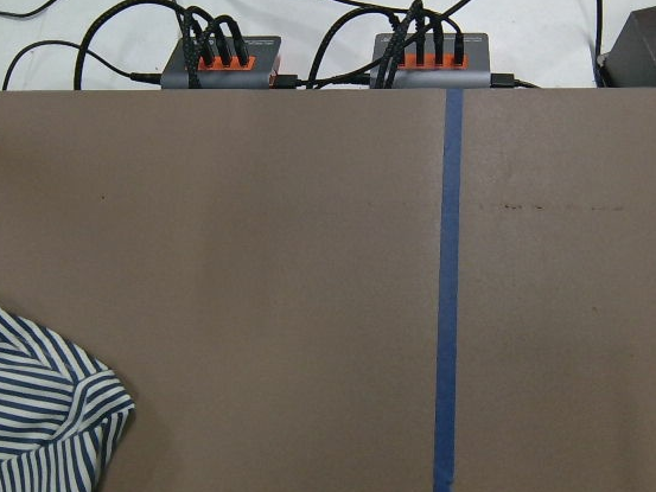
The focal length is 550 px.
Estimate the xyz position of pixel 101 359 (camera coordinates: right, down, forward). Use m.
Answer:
(-0.129, 0.065, 0.317)

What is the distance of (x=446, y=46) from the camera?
16.80 inches

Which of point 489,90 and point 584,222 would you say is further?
point 489,90

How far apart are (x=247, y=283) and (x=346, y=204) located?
74 mm

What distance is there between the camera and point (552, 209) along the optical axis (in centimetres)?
30.7

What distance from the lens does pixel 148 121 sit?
36.1 centimetres

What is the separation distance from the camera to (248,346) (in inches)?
12.07

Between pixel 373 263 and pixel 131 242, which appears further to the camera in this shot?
pixel 131 242

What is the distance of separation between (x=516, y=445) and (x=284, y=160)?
206 mm

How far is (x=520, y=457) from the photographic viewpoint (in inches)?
10.64

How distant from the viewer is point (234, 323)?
1.024ft

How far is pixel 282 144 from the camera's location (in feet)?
1.125

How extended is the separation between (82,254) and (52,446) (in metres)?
0.110

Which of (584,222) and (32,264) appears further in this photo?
(32,264)

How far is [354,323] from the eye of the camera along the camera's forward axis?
303mm

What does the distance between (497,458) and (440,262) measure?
105mm

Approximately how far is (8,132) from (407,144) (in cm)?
26.6

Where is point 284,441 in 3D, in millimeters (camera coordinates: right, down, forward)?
(-23, 102, 289)

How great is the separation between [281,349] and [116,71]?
0.333 meters

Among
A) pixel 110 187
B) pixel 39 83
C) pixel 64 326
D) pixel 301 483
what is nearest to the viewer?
pixel 301 483

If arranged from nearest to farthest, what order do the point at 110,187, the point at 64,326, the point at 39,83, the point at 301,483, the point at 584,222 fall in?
the point at 301,483 → the point at 584,222 → the point at 64,326 → the point at 110,187 → the point at 39,83

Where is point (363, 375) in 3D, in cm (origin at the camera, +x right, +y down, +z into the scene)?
(1.9, 6.9, 29.3)

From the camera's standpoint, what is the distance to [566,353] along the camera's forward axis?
11.10 inches
